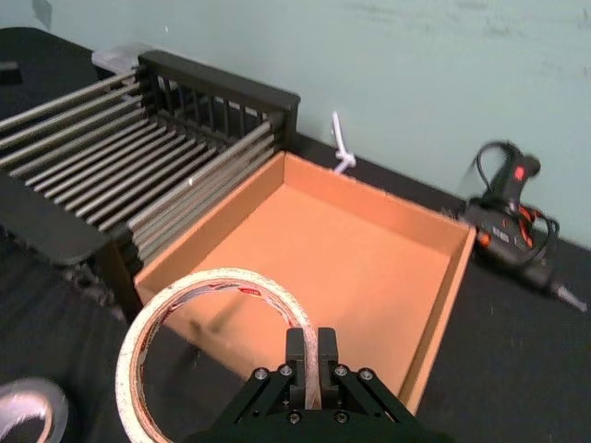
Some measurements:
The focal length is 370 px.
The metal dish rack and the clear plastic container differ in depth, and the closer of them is the metal dish rack.
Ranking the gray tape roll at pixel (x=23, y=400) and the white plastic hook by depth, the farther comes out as the white plastic hook.
